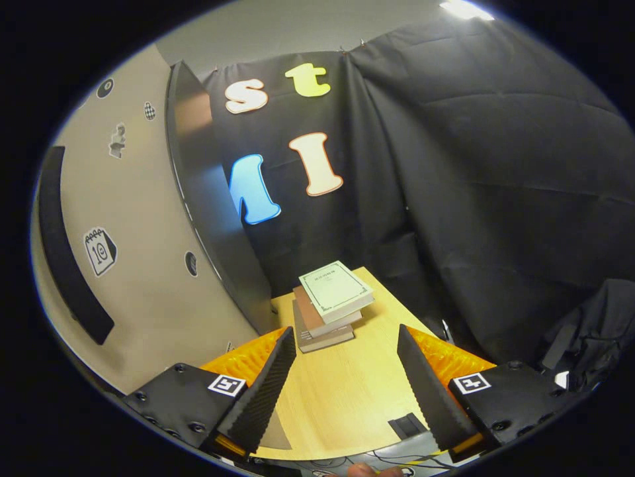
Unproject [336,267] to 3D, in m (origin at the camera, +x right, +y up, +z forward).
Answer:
(0.065, -0.115, 0.737)

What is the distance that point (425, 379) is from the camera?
0.239ft

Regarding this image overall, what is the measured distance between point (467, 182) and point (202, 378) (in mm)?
765

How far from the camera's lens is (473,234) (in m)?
0.570

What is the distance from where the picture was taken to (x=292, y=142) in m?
0.794

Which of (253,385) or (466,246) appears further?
(466,246)

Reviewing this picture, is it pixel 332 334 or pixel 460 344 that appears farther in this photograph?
pixel 460 344

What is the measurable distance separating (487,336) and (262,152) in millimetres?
1255

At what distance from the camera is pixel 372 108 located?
0.757 meters

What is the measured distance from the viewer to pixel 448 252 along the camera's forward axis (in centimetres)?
67.5

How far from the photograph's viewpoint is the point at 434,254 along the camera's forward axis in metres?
0.724

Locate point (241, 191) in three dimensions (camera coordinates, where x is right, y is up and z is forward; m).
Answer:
(-0.296, 0.203, 0.766)

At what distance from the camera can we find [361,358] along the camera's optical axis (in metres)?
0.468

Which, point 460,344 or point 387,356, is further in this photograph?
point 460,344

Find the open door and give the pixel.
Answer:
[139, 265]

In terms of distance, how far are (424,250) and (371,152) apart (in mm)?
524

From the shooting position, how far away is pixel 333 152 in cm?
84.8

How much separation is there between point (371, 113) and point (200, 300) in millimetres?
970
